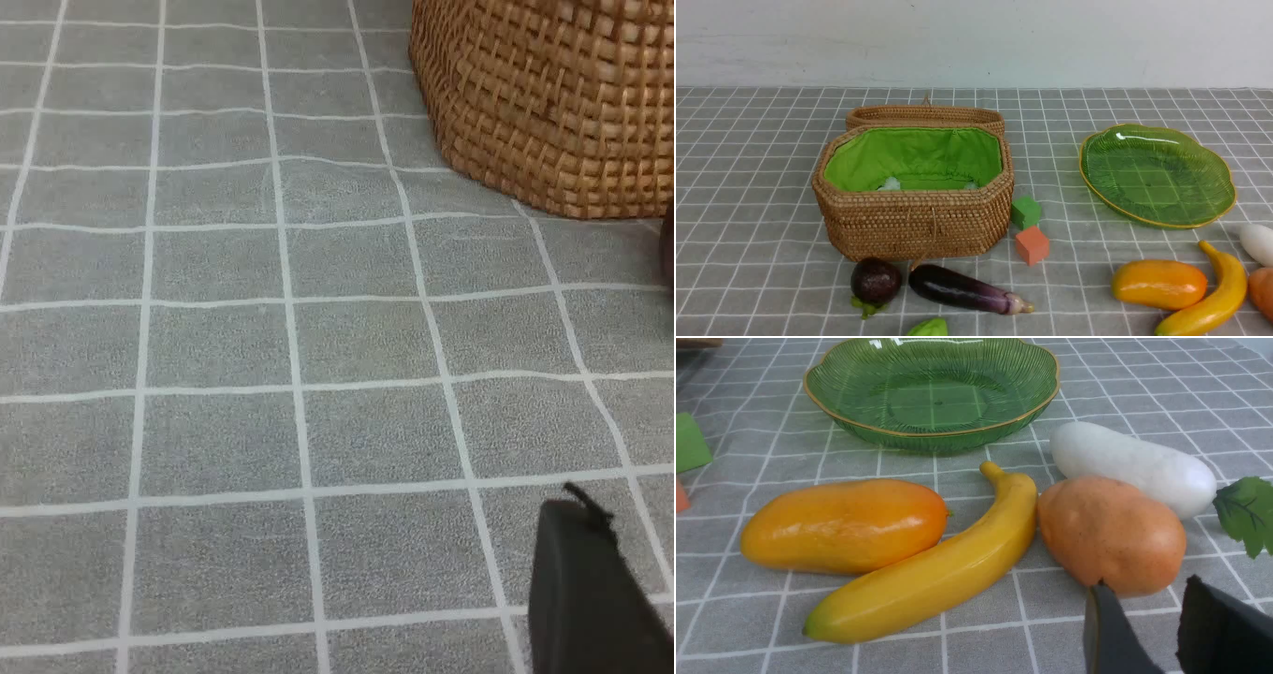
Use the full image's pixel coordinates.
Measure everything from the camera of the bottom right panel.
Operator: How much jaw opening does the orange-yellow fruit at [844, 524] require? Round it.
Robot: 2 inches
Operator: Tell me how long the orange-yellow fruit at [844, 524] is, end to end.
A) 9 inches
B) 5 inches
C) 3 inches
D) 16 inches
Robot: B
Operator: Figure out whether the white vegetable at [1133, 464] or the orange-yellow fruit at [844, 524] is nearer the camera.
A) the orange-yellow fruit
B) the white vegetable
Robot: A
